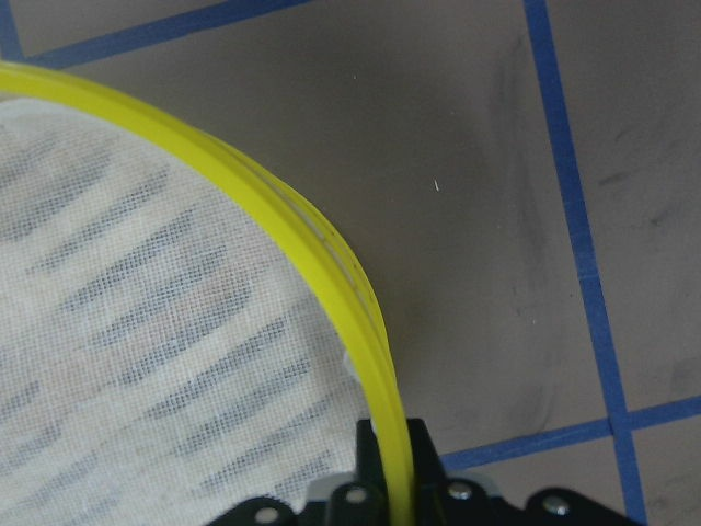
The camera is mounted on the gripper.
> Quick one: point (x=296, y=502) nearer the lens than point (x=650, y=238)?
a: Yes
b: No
a
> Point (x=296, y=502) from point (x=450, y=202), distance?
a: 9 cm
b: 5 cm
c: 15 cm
c
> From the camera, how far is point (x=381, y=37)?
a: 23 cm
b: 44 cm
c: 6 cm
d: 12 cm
a
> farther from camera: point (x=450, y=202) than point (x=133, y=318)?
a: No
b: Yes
b
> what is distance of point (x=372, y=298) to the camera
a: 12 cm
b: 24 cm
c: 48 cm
b
